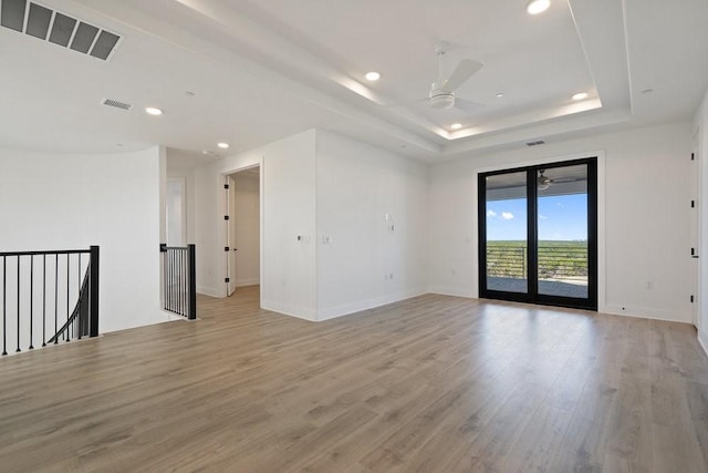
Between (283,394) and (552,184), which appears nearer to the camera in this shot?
(283,394)

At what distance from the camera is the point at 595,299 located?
18.0ft

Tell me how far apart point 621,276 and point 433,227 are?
3.37m

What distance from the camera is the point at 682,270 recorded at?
4766mm

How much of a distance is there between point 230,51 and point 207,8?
0.46 m

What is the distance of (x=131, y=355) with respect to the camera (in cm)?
347

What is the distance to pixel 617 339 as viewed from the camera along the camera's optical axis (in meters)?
3.98

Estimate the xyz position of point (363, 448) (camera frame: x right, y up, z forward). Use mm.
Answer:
(55, -1234, 1942)

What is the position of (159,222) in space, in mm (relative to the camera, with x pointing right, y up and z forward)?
(-3435, 254, 5887)

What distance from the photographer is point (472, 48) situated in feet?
11.1

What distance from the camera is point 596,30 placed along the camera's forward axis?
9.21ft

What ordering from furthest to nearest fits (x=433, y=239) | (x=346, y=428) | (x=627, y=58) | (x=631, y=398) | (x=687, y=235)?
1. (x=433, y=239)
2. (x=687, y=235)
3. (x=627, y=58)
4. (x=631, y=398)
5. (x=346, y=428)

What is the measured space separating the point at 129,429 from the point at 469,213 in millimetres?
6290

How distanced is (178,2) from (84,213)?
5955 millimetres

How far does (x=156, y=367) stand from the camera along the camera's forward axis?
10.4ft

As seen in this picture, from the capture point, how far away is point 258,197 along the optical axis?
353 inches

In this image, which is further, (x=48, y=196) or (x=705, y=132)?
(x=48, y=196)

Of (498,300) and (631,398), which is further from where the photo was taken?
(498,300)

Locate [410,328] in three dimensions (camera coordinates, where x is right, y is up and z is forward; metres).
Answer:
(0.77, -1.25, 4.52)

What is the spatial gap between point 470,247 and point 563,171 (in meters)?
2.12

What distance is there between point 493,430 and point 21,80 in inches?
202

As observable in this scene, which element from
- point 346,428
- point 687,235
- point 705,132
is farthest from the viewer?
point 687,235

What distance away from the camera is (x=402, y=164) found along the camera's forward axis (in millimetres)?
6668
